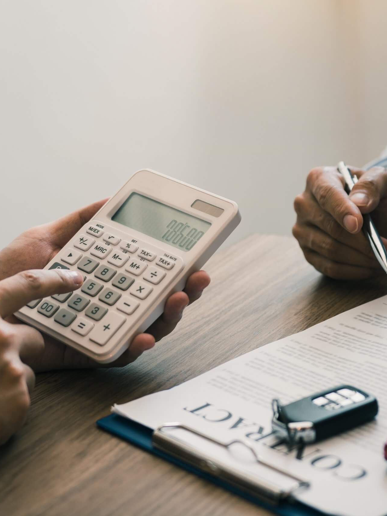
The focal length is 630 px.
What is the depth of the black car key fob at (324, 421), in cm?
44.7
